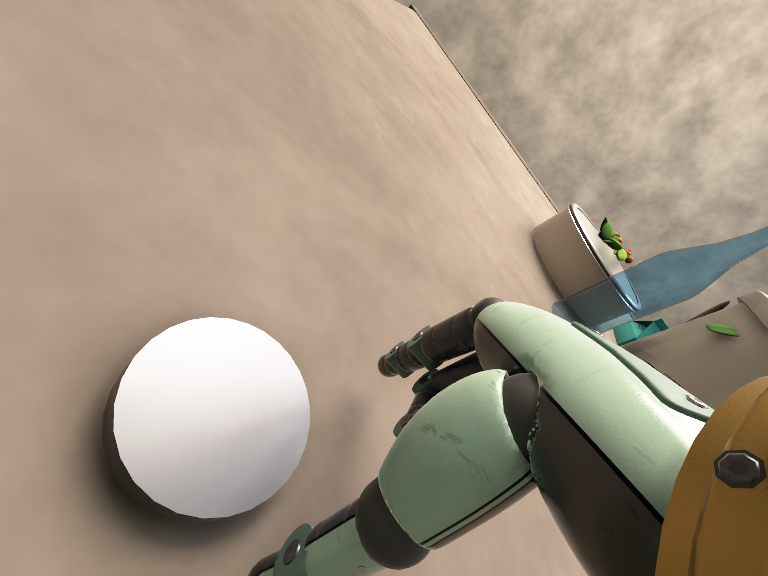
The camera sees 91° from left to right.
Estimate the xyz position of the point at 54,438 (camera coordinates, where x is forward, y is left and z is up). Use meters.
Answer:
(0.105, 0.093, -0.042)

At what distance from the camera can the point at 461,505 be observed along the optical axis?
0.072 metres

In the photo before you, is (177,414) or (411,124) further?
(411,124)

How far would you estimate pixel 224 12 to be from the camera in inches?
10.91

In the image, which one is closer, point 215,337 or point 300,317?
point 215,337

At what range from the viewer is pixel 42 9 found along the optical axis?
168 millimetres

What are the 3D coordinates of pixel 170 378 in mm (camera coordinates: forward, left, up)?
(122, 70, -30)

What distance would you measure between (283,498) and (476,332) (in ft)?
0.327

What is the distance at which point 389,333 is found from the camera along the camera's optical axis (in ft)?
0.773

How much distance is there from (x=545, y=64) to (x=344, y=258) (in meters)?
2.736

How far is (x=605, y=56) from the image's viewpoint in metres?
2.236

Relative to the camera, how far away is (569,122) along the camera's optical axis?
245.1 centimetres

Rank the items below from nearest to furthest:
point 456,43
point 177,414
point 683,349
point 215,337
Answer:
point 177,414
point 215,337
point 683,349
point 456,43

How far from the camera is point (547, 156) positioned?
2587 mm

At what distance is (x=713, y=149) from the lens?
7.409 ft

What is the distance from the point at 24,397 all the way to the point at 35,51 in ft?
0.480

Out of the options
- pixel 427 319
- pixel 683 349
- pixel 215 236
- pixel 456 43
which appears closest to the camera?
pixel 215 236

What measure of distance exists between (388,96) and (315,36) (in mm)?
108

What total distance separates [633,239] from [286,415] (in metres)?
3.094

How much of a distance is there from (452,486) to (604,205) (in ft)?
9.887

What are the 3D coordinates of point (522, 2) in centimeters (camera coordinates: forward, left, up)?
(225.6, -83.4, 172.0)

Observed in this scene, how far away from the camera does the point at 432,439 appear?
0.247 feet
